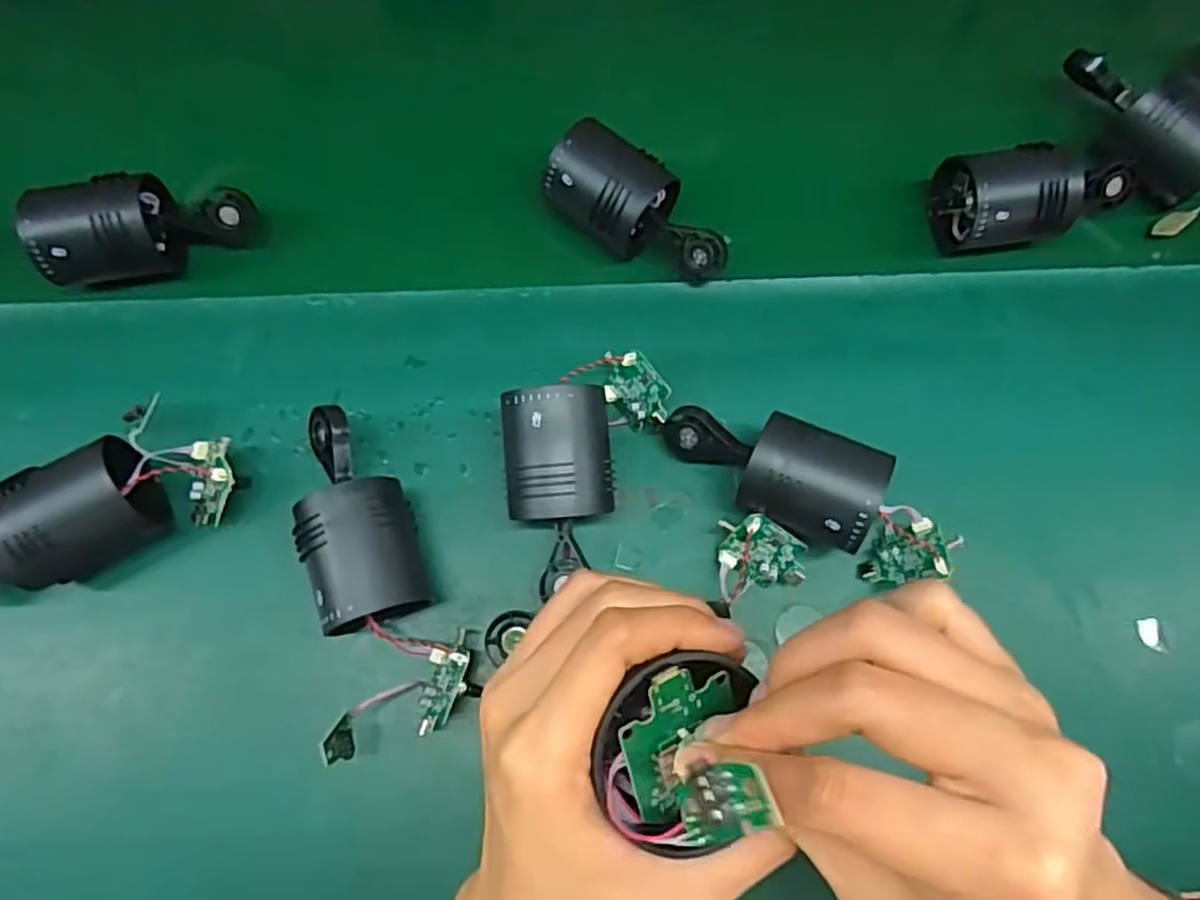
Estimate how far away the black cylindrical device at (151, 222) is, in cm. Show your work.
Edge pixels: (17, 237), (257, 213)
Actual size ≈ 14.0 cm
Apparent size = sqrt((257 - 17)^2 + (237 - 213)^2) = 241 px
Focal length ≈ 740 px
Distance from the camera = focal length * actual size / apparent size = 740 * 14.0 / 241 = 43.0 cm
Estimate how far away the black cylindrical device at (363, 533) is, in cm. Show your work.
Edge pixels: (314, 407), (383, 619)
Actual size ≈ 11.4 cm
Apparent size = sqrt((383 - 314)^2 + (619 - 407)^2) = 223 px
Distance from the camera = focal length * actual size / apparent size = 740 * 11.4 / 223 = 37.8 cm
